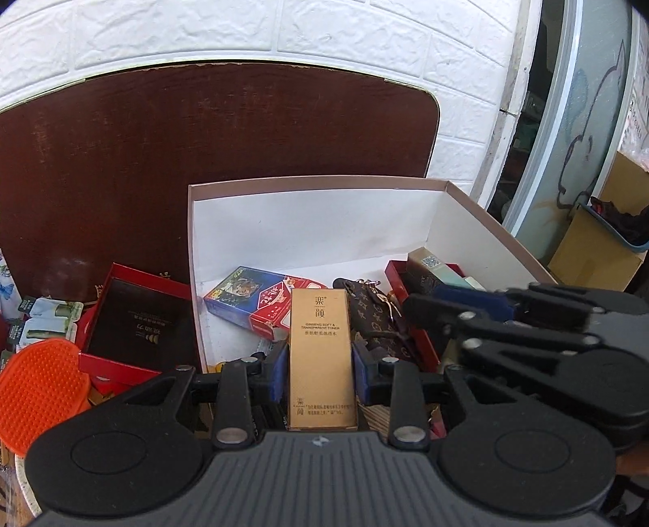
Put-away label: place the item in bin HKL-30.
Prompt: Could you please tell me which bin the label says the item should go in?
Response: The label says the item should go in bin HKL-30.

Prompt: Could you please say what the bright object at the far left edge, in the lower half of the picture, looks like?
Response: It is a rounded orange object with a textured surface.

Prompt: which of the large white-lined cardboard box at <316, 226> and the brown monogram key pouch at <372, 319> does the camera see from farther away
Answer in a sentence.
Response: Comparing how far the large white-lined cardboard box at <316, 226> and the brown monogram key pouch at <372, 319> are from the camera, the farther is the large white-lined cardboard box.

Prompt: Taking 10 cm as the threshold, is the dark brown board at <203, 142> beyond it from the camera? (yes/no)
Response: Yes

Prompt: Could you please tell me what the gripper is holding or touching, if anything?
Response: The gripper appears to be holding a slim, upright golden-brown box with dark printing on it.

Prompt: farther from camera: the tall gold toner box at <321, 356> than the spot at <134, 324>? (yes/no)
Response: No

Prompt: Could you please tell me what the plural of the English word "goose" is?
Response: The plural of "goose" is "geese".

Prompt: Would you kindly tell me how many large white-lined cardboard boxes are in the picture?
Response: There is one large white-lined cardboard box.

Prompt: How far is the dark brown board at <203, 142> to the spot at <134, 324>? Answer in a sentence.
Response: Measured point to point, the dark brown board at <203, 142> and the spot at <134, 324> are 16.5 cm apart.

